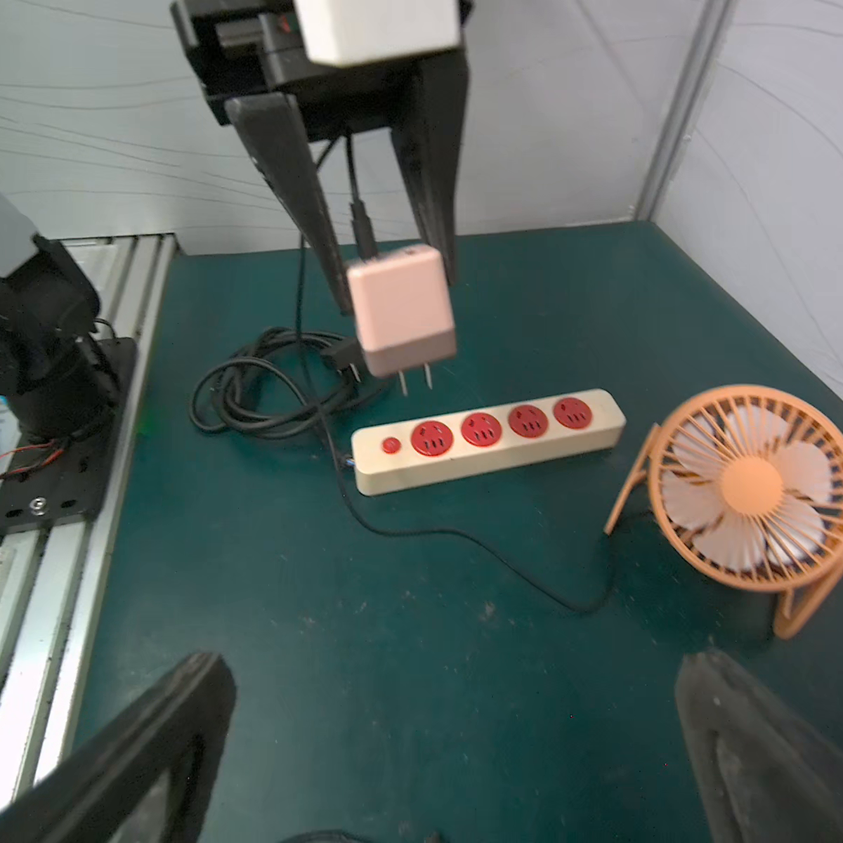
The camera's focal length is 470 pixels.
From the fingertips, the distance to the pink plug adapter near x=397, y=285 comes to 13.7 centimeters.
